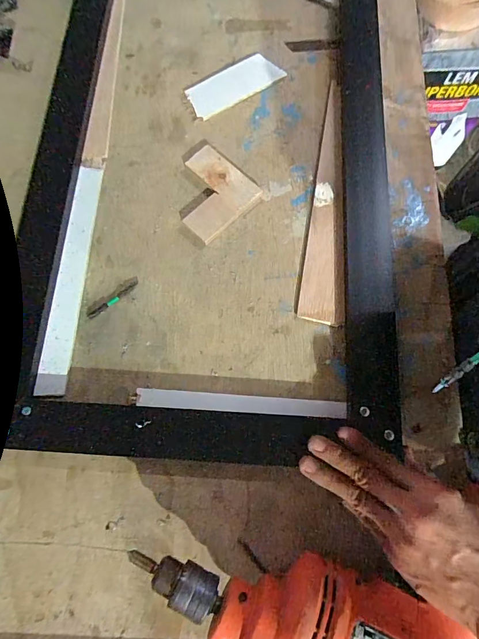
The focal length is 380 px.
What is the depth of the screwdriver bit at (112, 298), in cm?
39.8
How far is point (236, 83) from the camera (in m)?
0.47
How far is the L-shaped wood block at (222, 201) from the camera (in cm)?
43.1
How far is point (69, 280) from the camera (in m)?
0.40
